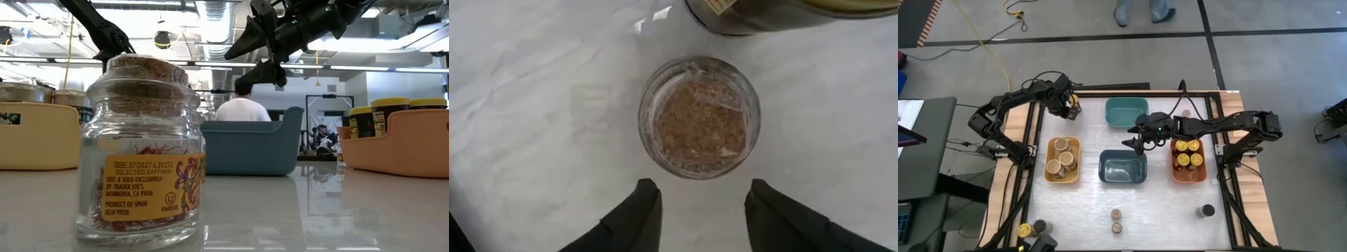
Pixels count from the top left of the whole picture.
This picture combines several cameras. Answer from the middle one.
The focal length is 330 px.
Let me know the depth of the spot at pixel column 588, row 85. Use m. 0.145 metres
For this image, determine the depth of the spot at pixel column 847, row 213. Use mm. 163 millimetres
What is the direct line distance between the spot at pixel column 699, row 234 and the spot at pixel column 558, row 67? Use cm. 10.4 centimetres
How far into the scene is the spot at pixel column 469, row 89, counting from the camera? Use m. 0.143 metres
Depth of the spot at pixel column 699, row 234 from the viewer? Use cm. 16.2 centimetres
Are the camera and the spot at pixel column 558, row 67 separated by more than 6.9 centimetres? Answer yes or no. yes
